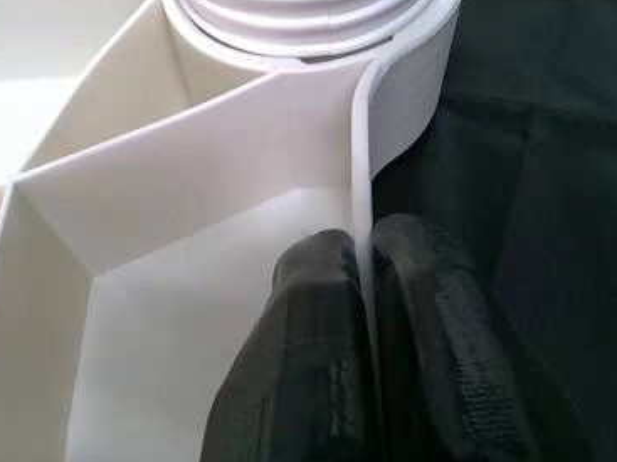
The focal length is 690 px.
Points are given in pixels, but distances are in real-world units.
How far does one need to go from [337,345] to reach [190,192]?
0.077 meters

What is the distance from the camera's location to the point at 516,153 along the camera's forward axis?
154mm

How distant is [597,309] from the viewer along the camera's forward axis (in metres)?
0.136

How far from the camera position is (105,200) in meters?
0.131

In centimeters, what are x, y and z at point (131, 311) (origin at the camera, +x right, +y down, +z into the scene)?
(-3.7, 1.7, 14.3)

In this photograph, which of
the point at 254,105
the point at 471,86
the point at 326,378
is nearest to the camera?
the point at 326,378

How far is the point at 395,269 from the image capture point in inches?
3.00

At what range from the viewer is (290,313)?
7.2 centimetres

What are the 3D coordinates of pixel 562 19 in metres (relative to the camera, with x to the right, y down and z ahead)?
(0.064, -0.053, 0.170)

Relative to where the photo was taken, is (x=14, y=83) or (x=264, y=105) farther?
(x=14, y=83)

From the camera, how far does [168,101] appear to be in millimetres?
149

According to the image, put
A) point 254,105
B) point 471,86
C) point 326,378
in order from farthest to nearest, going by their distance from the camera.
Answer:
1. point 471,86
2. point 254,105
3. point 326,378

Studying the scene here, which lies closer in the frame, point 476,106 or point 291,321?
point 291,321

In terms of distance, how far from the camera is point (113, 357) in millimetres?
138

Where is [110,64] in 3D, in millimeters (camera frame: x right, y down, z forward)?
(-42, -35, 143)

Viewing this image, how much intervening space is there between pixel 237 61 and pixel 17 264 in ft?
0.175

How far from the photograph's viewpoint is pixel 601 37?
166mm

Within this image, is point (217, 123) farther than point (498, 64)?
No

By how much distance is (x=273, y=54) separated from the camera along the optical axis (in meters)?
0.118

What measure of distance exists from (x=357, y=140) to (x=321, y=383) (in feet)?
0.209

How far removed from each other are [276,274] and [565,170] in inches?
3.51
